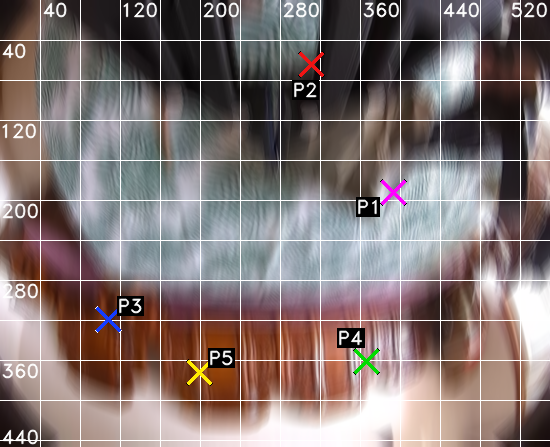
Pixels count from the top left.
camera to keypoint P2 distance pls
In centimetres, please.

20.8 centimetres

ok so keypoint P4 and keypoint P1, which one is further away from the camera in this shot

keypoint P4

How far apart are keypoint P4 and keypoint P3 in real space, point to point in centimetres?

153.0 centimetres

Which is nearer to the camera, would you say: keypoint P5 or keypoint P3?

keypoint P3

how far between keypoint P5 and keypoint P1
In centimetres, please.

123.4 centimetres

